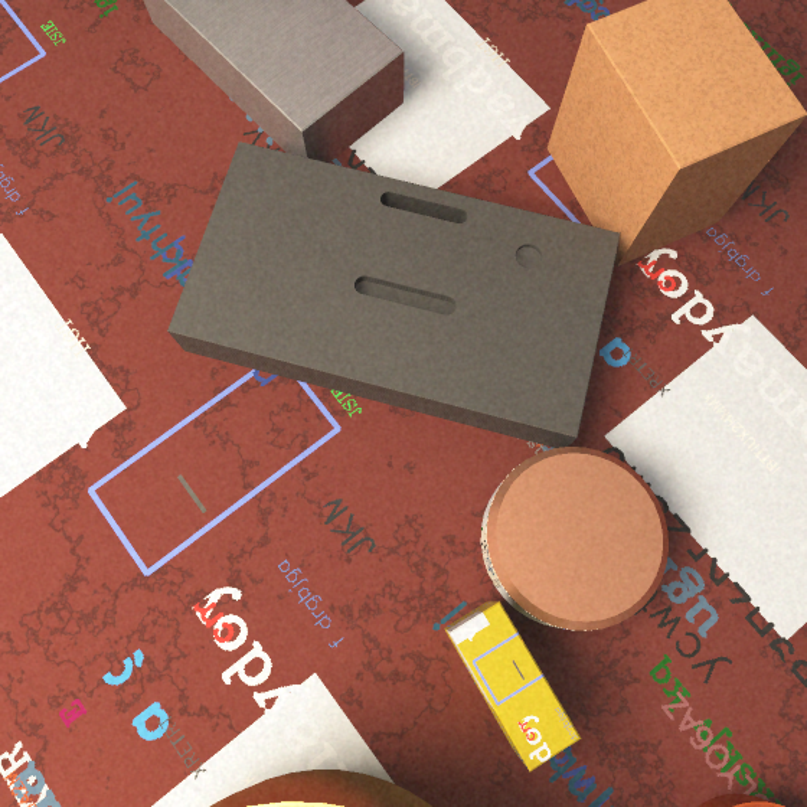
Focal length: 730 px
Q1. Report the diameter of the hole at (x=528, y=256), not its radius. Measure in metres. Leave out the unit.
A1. 0.014

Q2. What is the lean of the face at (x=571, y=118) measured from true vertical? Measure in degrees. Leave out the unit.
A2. 0

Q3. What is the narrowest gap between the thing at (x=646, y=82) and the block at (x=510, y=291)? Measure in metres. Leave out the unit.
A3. 0.003

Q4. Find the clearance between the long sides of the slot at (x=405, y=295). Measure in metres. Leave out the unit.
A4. 0.010

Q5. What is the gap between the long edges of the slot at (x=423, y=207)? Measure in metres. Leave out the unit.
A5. 0.009

